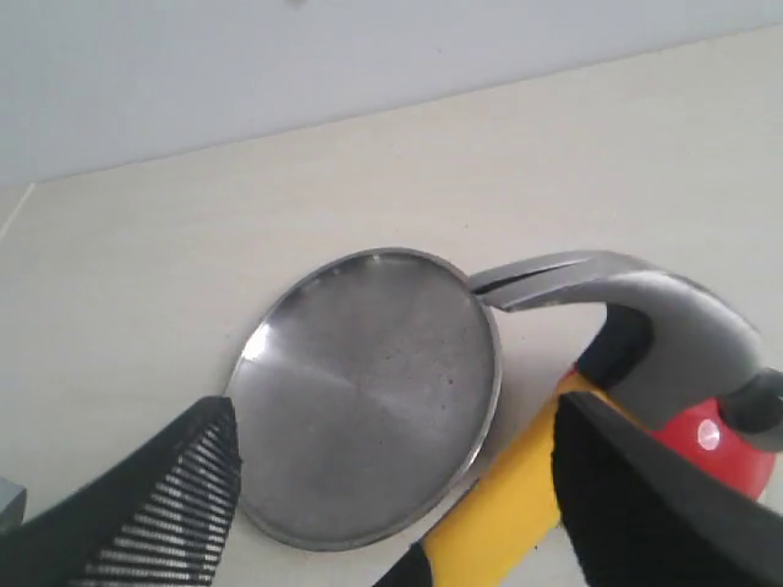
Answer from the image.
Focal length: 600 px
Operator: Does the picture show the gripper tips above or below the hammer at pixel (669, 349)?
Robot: Below.
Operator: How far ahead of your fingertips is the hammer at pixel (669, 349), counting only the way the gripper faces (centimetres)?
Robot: 6.4 centimetres.
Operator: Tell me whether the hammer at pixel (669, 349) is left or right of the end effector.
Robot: Right.
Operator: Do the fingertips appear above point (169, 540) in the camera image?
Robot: Yes.
